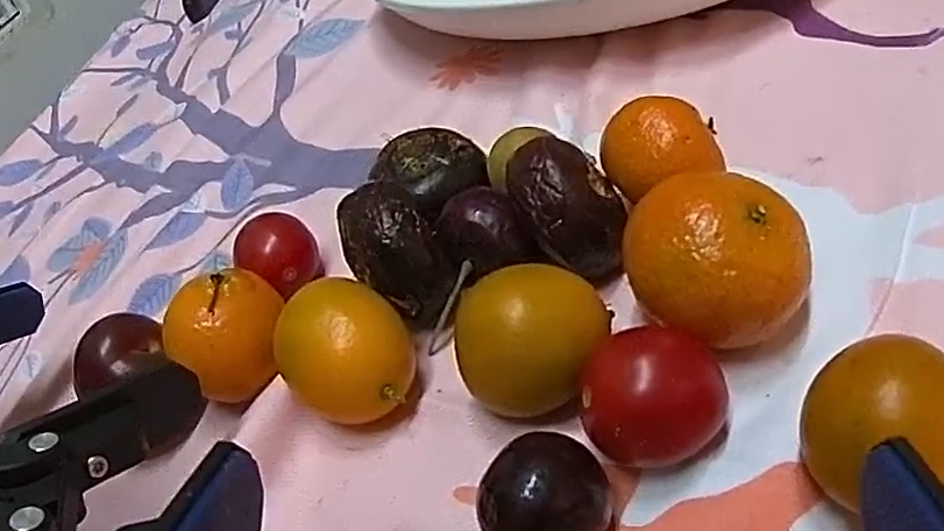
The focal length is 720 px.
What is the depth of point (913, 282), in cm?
17.0
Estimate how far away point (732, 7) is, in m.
0.28
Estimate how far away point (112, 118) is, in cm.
41.0
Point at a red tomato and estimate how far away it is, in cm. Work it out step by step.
Position in the image: (655, 395)
Opposite edges: (581, 396), (728, 396)
Size in the image = 728 − 581 = 147 px
Physical size ≈ 3.1 cm
Distance from the camera = focal length × physical size / size in the image = 720 × 3.1 / 147 = 15.2 cm
